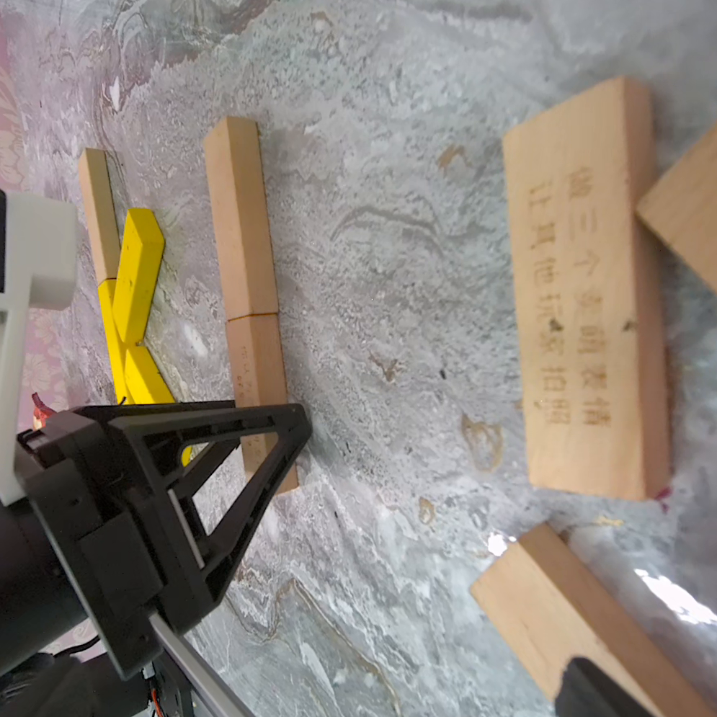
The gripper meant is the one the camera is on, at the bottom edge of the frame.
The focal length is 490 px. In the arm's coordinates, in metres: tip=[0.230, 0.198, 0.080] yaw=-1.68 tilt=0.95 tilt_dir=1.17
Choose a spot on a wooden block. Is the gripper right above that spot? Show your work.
Wooden block: at (579, 156)
Spot straight below the gripper: (493, 586)
Gap right in the picture ≈ 0.013 m
Gap up in the picture ≈ 0.095 m
Picture right, in the arm's axes = (cos(yaw), sin(yaw)) = (cos(-1.68), sin(-1.68)) = (-0.109, -0.994)
Picture up, in the arm's axes = (-sin(yaw), cos(yaw)) = (0.994, -0.109)
Move = gap right × picture right + gap up × picture up = 0.013 × (-0.109, -0.994) + 0.095 × (0.994, -0.109) = (0.093, -0.023) m
Goal = tip + move = (0.230, 0.198) + (0.093, -0.023) = (0.323, 0.175) m
Distance to move = √(0.093² + (-0.023)²) = 0.096 m
Lined up (within 0.02 m)? 0.096 ≥ 0.02, so no
